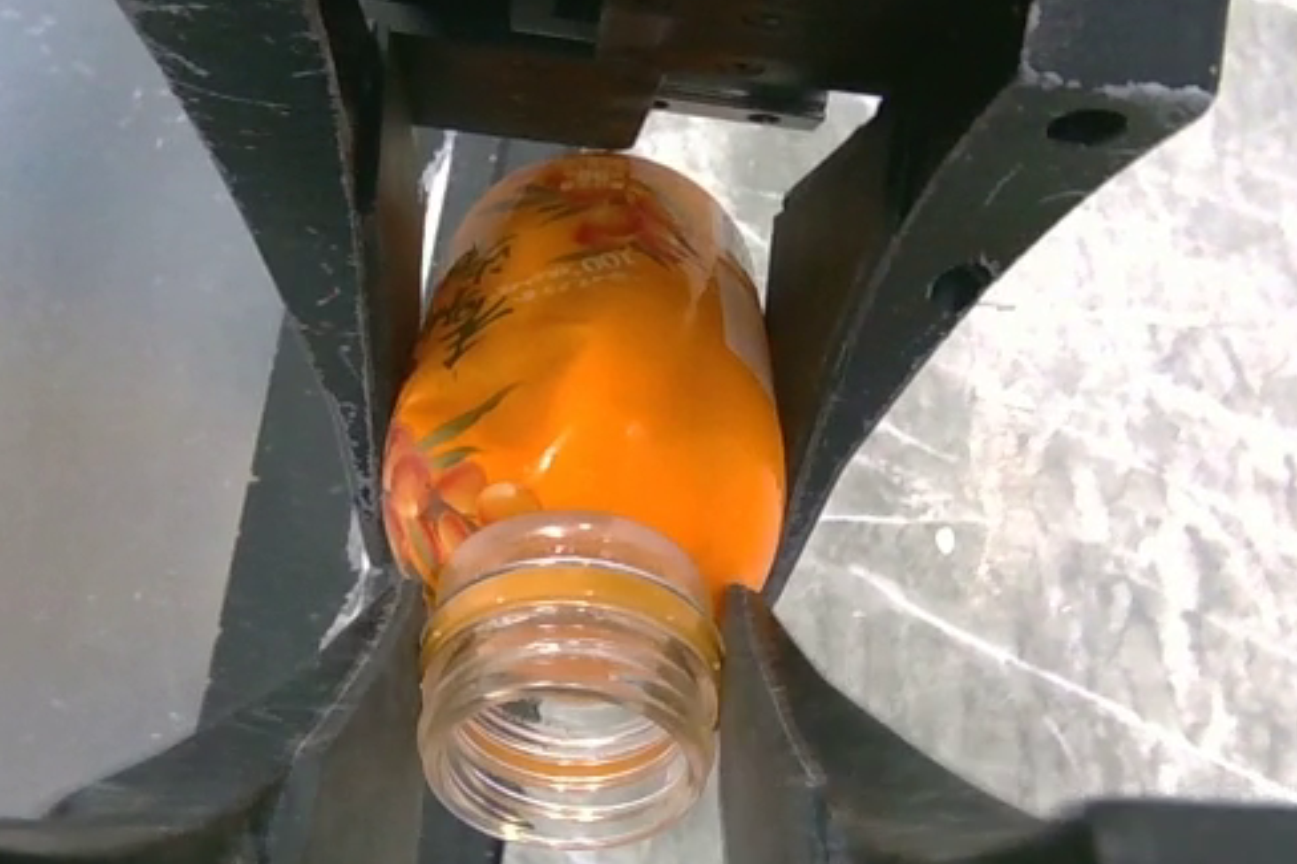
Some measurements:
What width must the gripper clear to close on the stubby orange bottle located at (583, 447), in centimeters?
5.8 cm
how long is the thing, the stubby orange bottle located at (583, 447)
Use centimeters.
10.4 cm
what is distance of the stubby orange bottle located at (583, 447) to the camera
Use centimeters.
13.9 cm
